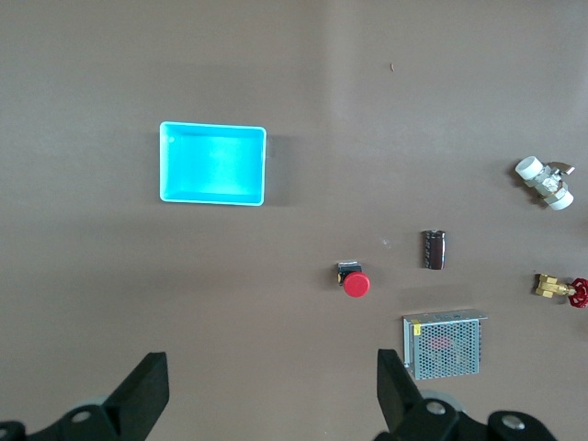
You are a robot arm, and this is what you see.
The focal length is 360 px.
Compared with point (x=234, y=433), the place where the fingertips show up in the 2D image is higher.
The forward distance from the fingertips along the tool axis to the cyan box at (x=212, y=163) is 41 centimetres.
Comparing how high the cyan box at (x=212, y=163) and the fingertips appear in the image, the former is higher.
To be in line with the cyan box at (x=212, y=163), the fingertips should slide 12 centimetres to the left.
